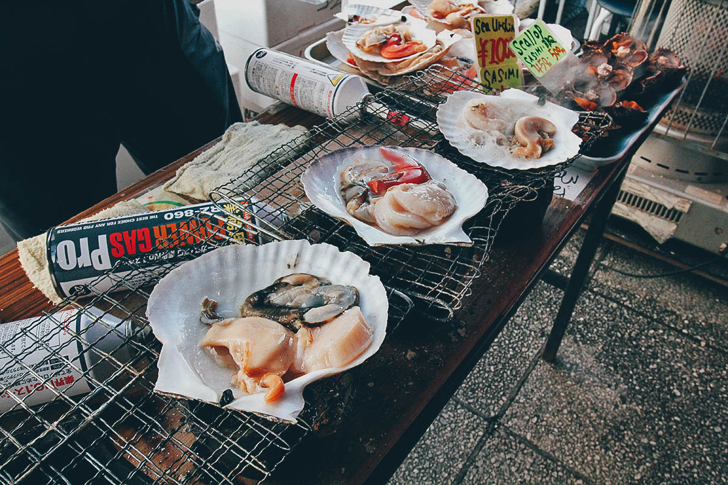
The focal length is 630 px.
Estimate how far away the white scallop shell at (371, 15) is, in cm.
89.7
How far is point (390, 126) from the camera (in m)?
0.541
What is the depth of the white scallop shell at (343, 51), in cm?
84.4
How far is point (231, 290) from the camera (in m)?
0.446
